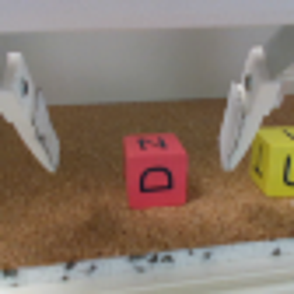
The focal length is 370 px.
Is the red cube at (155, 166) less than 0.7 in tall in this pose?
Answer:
no
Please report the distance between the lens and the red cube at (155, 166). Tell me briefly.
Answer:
8.2 in.
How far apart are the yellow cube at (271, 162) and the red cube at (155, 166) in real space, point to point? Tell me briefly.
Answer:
Around 2.7 in.
